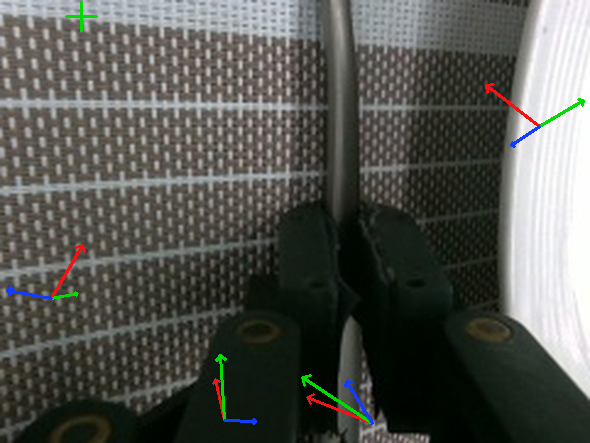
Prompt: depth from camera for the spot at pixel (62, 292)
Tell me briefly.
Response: That's 0.084 m.

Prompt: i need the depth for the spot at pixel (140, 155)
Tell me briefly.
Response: It's roughly 0.085 m from the lens.

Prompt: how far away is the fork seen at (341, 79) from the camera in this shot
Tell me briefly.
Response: Approximately 0.093 m.

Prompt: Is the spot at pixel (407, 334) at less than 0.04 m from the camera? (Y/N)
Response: N

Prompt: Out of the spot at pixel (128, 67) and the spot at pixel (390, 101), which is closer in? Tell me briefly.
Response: It looks like the spot at pixel (128, 67) is nearer.

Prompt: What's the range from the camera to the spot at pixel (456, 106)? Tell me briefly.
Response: I'd estimate 0.117 m.

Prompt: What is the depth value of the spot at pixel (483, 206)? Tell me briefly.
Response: Depth: 0.129 m.

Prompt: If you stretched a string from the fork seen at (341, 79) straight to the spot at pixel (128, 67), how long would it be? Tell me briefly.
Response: The distance is about 0.036 m.

